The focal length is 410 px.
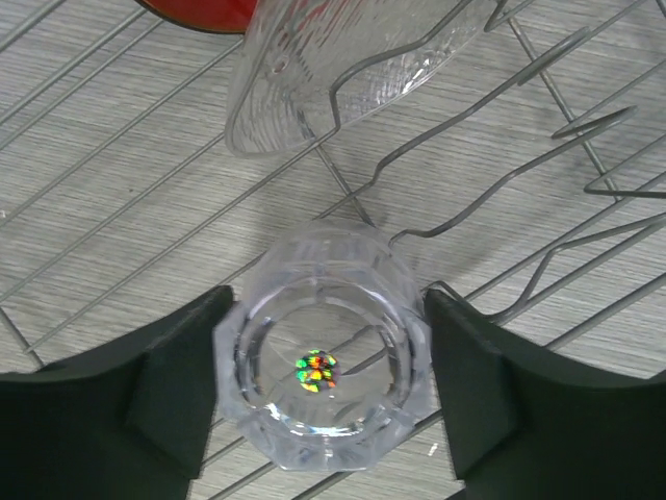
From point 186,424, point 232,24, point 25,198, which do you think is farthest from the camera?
point 25,198

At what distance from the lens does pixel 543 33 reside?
20.9cm

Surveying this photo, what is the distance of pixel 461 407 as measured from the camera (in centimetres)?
10.8

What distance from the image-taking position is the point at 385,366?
126 millimetres

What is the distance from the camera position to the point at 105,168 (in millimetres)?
226

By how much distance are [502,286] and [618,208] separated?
7.4 cm

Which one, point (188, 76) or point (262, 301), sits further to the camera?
point (188, 76)

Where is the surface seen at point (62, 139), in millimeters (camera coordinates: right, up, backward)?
(-151, 61, -225)

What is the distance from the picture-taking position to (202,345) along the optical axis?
11.6 cm

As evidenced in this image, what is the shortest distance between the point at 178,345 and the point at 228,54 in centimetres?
17.4

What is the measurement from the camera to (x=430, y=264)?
225 mm

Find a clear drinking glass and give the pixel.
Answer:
(323, 366)

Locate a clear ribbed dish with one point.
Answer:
[344, 64]

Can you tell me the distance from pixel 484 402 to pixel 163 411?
72 millimetres

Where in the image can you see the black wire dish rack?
[104,198]

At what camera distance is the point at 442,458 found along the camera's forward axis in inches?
9.40

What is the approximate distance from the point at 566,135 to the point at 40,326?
0.32 metres

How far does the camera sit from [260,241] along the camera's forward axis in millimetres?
227

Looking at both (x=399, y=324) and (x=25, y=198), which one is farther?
(x=25, y=198)

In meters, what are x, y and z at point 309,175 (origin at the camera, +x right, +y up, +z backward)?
(-0.014, 0.040, -0.222)
